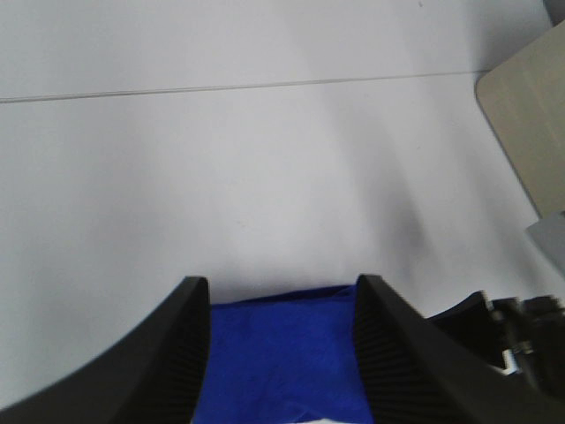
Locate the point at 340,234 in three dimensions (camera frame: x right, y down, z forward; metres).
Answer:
(0.056, 0.040, 0.412)

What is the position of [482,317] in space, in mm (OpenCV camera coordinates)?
(139, 86, 303)

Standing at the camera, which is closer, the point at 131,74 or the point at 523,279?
the point at 131,74

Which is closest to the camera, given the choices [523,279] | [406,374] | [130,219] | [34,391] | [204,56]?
[406,374]

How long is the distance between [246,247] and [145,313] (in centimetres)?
9.4

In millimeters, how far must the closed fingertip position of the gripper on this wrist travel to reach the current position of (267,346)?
234

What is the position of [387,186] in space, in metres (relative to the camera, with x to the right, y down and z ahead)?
(0.110, -0.006, 0.452)

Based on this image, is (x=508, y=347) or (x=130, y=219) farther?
(x=130, y=219)

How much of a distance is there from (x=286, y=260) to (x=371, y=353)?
0.908ft

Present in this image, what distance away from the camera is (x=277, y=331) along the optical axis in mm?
342

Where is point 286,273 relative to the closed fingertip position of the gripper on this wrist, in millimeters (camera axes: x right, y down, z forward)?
(5, 38, 257)

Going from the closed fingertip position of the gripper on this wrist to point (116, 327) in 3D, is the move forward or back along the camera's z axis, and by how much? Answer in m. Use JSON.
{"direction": "forward", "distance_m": 0.192}

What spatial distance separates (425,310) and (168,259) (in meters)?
0.256

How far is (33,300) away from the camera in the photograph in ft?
0.972

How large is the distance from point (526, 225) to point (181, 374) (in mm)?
541

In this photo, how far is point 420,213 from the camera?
0.462 meters

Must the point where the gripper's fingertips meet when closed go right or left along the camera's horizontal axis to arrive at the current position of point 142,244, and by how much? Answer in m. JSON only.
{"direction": "left", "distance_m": 0.106}

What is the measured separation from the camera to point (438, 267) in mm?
453

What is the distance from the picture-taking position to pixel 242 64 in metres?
0.414

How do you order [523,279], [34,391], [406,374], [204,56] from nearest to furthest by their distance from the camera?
[406,374]
[34,391]
[204,56]
[523,279]

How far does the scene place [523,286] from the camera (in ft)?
1.637

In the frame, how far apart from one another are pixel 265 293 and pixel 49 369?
0.530ft

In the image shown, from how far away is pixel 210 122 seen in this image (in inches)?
15.11

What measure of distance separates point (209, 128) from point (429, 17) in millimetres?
346

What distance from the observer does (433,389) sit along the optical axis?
0.069 m

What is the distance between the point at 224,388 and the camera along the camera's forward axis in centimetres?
31.1

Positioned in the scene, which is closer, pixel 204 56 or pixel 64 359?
pixel 64 359
